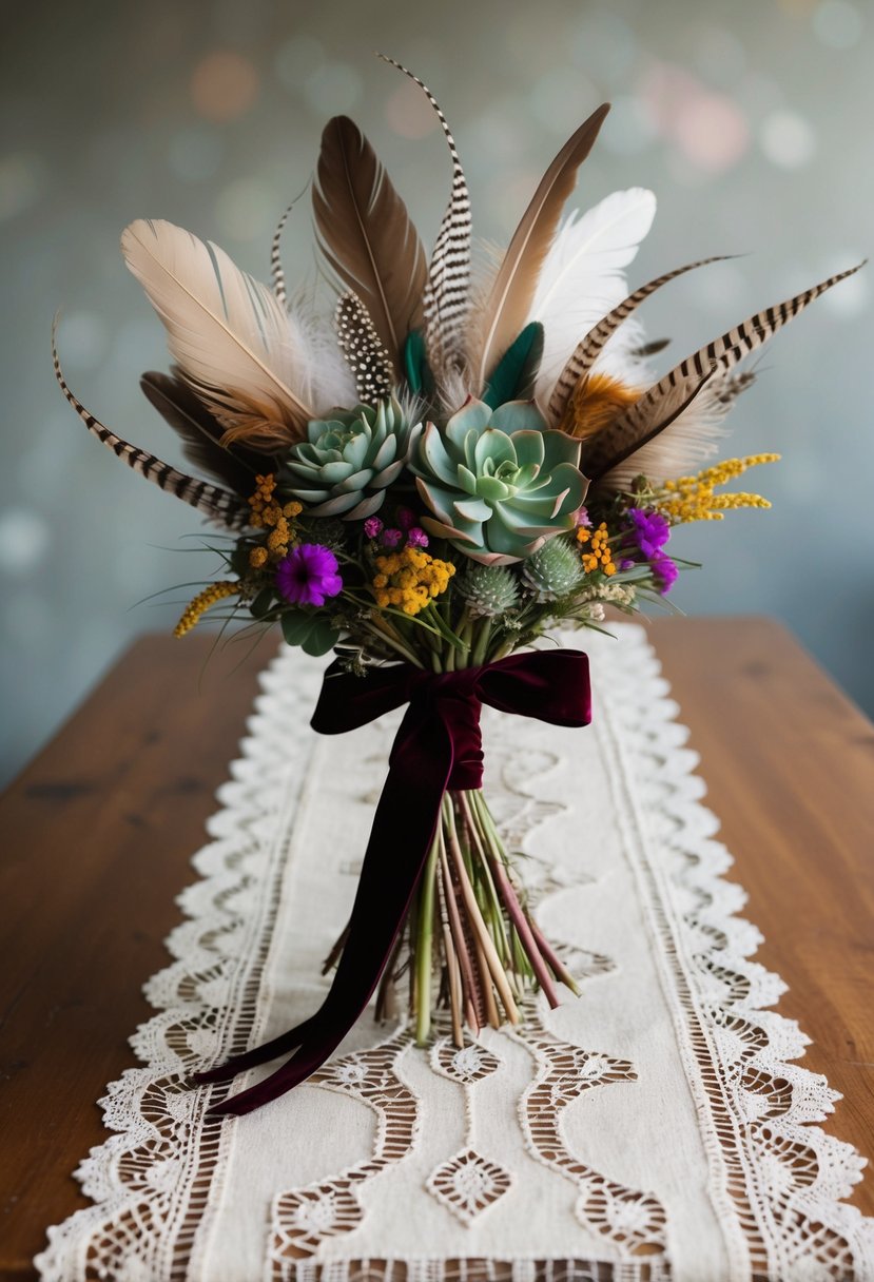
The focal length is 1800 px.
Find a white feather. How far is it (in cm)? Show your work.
Pixel: (221, 326)
Edges: (137, 220), (302, 426)
Span in the image = sqrt((302 - 137)^2 + (426 - 220)^2) = 264 px
Physical span ≈ 12.3 cm
Distance from the camera = focal length * physical span / span in the image = 1800 * 12.3 / 264 = 83.9 cm
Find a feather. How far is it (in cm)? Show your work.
Pixel: (446, 265)
Edges: (418, 77), (453, 387)
Span in the image = sqrt((453 - 418)^2 + (387 - 77)^2) = 312 px
Physical span ≈ 15.0 cm
Distance from the camera = focal length * physical span / span in the image = 1800 * 15.0 / 312 = 86.5 cm
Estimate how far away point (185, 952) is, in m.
0.993
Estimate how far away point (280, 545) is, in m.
0.834
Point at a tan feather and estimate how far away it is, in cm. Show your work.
Pixel: (532, 247)
Edges: (479, 382), (606, 102)
Span in the image = sqrt((606 - 479)^2 + (382 - 102)^2) = 307 px
Physical span ≈ 14.7 cm
Distance from the camera = focal length * physical span / span in the image = 1800 * 14.7 / 307 = 86.2 cm
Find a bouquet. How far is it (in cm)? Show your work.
Pixel: (432, 518)
Edges: (424, 88), (424, 1042)
Span in the image = 1042 - 88 = 954 px
Physical span ≈ 46.0 cm
Distance from the camera = focal length * physical span / span in the image = 1800 * 46.0 / 954 = 86.8 cm
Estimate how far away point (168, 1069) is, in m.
0.886
